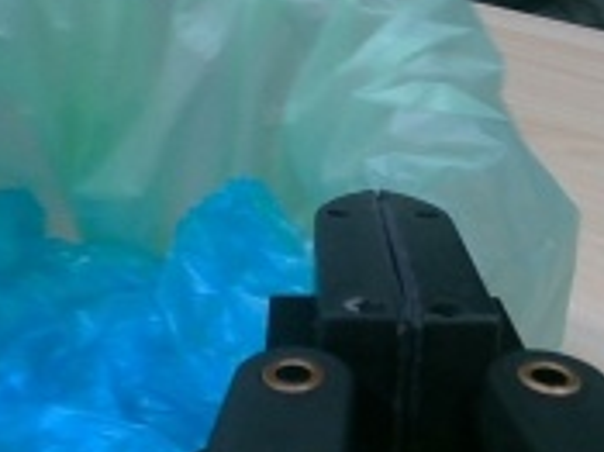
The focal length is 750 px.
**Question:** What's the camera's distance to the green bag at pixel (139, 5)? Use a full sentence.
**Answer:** Measured from the camera, the green bag at pixel (139, 5) is 19.9cm away.

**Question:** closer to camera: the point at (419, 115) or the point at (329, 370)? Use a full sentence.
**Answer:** Between the point at (419, 115) and the point at (329, 370), the one closer to the camera is the point at (329, 370).

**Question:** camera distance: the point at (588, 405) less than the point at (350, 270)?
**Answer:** Yep.

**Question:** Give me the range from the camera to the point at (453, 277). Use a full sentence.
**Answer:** The distance between the lens and the point at (453, 277) is 8.6cm.

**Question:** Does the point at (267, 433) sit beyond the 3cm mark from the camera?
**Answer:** Yep.

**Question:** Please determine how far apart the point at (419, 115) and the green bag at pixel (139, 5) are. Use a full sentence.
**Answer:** The vector from the point at (419, 115) to the green bag at pixel (139, 5) has a length of 8.4cm.

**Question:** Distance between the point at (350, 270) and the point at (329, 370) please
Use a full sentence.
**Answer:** The point at (329, 370) lies at a distance from the point at (350, 270) of about 1.9cm.

